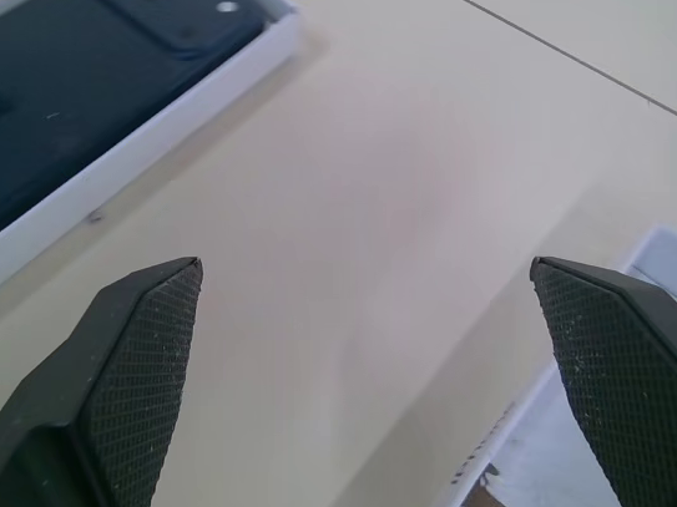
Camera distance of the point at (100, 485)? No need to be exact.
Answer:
About 6 cm.
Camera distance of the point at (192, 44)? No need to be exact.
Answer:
About 20 cm.
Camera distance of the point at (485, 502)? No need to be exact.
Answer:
About 16 cm.
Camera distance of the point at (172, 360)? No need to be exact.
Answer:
About 8 cm.
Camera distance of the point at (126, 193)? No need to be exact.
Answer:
About 20 cm.
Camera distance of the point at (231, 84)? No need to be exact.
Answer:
About 21 cm.
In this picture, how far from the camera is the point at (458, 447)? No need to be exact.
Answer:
About 17 cm.
